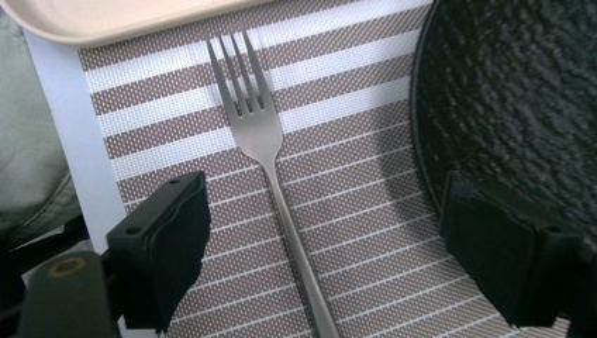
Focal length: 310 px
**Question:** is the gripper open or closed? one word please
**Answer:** open

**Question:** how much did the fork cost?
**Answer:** i can't tell what it cost from a photo.

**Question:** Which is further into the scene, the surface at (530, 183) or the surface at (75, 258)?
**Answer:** surface at (530, 183)

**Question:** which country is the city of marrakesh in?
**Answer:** marrakesh is in morocco.

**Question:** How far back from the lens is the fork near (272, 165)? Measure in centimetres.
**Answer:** 15.6

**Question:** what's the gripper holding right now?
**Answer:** nothing

